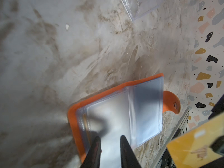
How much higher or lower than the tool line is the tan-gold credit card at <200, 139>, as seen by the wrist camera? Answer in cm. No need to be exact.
Just 2 cm up.
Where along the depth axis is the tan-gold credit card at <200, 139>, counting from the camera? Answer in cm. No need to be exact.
Roughly 8 cm.
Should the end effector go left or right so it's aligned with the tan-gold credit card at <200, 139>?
Looks like right.
